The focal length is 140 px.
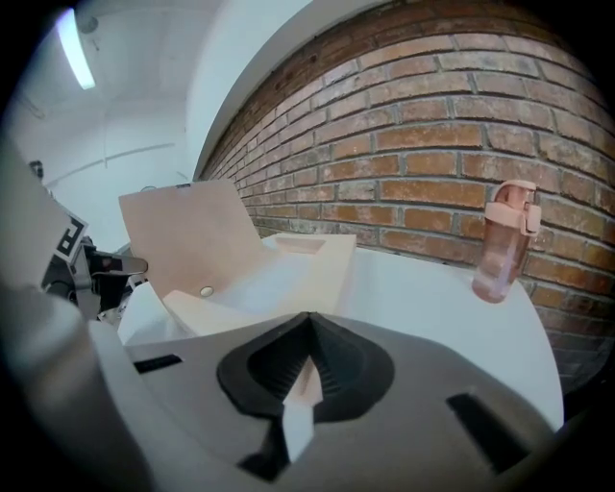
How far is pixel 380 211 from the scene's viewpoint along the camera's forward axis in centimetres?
33.6

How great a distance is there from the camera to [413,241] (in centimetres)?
29.7

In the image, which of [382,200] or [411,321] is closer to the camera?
[411,321]

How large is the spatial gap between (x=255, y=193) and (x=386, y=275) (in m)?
0.740

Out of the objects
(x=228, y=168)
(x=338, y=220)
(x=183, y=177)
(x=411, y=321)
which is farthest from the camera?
(x=183, y=177)

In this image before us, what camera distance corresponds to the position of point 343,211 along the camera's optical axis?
41.1 centimetres

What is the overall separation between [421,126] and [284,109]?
469 mm

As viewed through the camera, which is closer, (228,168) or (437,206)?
(437,206)

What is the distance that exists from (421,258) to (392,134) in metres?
0.294

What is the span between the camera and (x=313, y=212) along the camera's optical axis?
495 millimetres

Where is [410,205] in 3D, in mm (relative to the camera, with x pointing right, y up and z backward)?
(226, 83, -280)

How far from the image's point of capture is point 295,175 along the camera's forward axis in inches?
19.60

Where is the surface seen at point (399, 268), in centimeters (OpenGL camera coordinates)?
(19.7, -5.8, -28.6)

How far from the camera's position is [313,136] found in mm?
391

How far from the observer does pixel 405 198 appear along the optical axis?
28.4 cm

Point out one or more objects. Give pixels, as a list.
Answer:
- pink bottle [506, 240]

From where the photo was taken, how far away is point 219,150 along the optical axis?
0.996 metres

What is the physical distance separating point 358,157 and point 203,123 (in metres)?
1.236
